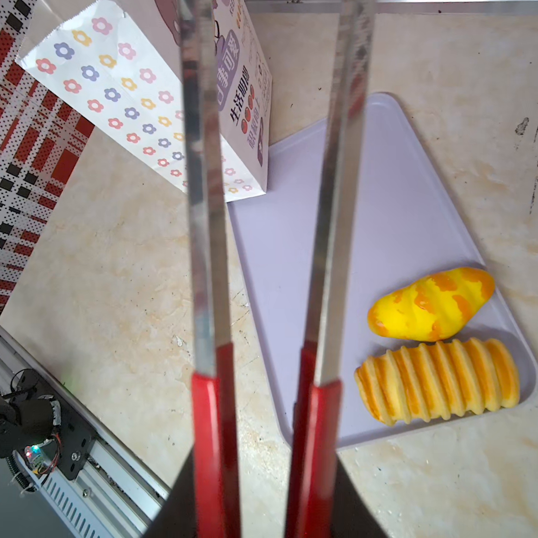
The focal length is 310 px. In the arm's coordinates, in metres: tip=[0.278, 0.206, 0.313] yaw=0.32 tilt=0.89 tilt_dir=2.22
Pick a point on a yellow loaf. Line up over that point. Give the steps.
Yellow loaf: pixel (438, 380)
Going straight down, the gripper lands at: (355, 393)
Offset right in the picture ≈ 0.081 m
Offset up in the picture ≈ 0.012 m
Picture right, in the arm's axes = (cos(yaw), sin(yaw)) = (cos(0.32), sin(0.32)) = (0.949, 0.315)
Picture up, in the arm's axes = (-sin(yaw), cos(yaw)) = (-0.315, 0.949)
Move = offset right * picture right + offset up * picture up = 0.081 * (0.949, 0.315) + 0.012 * (-0.315, 0.949) = (0.073, 0.037) m
New position = tip + move = (0.278, 0.206) + (0.073, 0.037) = (0.351, 0.243) m
Length of the move = sqrt(0.073^2 + 0.037^2) = 0.082 m
Lined up before moving (within 0.02 m)? 0.082 >= 0.02, so no
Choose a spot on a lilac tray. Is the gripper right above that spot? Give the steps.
Lilac tray: pixel (410, 234)
Going straight down, the gripper lands at: (355, 393)
Offset right in the picture ≈ 0.084 m
Offset up in the picture ≈ 0.167 m
Picture right, in the arm's axes = (cos(yaw), sin(yaw)) = (cos(0.32), sin(0.32)) = (0.949, 0.315)
Picture up, in the arm's axes = (-sin(yaw), cos(yaw)) = (-0.315, 0.949)
Move = offset right * picture right + offset up * picture up = 0.084 * (0.949, 0.315) + 0.167 * (-0.315, 0.949) = (0.027, 0.185) m
New position = tip + move = (0.278, 0.206) + (0.027, 0.185) = (0.305, 0.391) m
Length of the move = sqrt(0.027^2 + 0.185^2) = 0.187 m
Lined up (within 0.02 m)? 0.187 >= 0.02, so no
